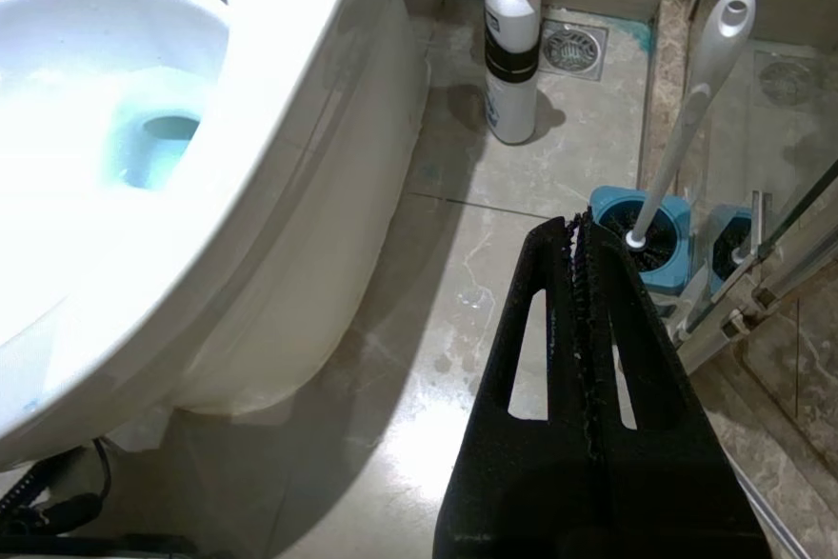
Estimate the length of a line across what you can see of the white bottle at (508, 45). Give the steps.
Real span ≈ 6.1 cm
Opposite edges: (485, 43), (539, 48)
Apparent span = sqrt((539 - 485)^2 + (48 - 43)^2) = 54 px
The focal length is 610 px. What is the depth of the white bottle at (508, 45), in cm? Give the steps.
Distance = focal length * real span / apparent span = 610 * 6.1 / 54 = 68.9 cm
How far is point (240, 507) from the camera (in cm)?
65.9
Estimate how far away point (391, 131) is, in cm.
74.1
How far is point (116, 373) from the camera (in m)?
0.321
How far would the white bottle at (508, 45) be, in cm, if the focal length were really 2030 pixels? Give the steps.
Distance = focal length * real span / apparent span = 2030 * 6.1 / 54 = 229.3 cm
